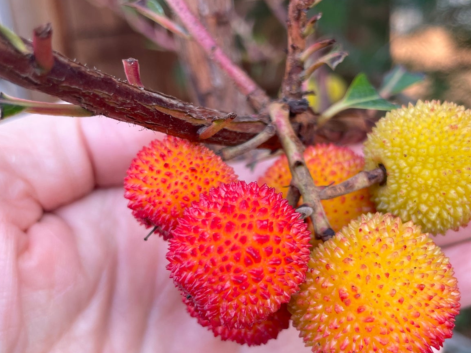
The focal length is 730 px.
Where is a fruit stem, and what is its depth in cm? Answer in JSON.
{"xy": [300, 169], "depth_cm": 11.1}
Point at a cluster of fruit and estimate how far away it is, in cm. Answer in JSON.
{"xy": [340, 274], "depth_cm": 10.7}
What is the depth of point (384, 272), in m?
0.11
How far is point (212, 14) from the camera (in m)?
0.15
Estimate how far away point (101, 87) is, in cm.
9.3
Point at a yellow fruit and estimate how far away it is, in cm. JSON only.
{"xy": [376, 299], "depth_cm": 10.5}
